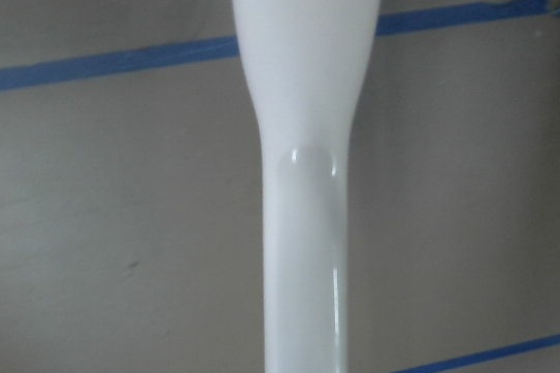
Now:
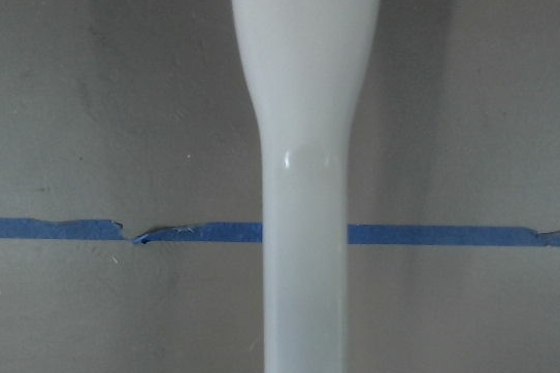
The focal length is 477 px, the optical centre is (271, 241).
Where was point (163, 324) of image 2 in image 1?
[555, 97]
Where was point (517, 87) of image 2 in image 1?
out of view
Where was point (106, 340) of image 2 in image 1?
[510, 121]
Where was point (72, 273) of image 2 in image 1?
[498, 57]
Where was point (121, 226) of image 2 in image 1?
[543, 4]
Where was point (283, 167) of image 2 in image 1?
moved
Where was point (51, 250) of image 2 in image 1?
[487, 37]
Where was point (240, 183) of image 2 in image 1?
out of view
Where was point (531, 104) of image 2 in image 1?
out of view
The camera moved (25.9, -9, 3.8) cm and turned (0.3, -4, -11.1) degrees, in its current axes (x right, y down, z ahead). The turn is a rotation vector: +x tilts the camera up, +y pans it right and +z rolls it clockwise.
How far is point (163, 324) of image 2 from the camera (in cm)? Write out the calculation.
Same point in image 1: (555, 97)
Lens distortion: small
Without the rotation = (555, 97) rotated by (-0.3, 4, 11.1) degrees = (625, 156)
Disparity in x = 625 - 163 = 462 px
Pixels from centre = 625 - 271 = 354 px
Depth = (focal length · move right - pixels from centre · move ahead) / disparity = (477 · 25.9 - 354 · 3.8) / 462 = (12354.3 - 1345.2) / 462 = 11009.1 / 462 = 23.8 cm
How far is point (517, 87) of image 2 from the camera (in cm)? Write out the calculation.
Same point in image 1: out of view, so can't triangulate
Estimated depth ≈ 19.3 cm
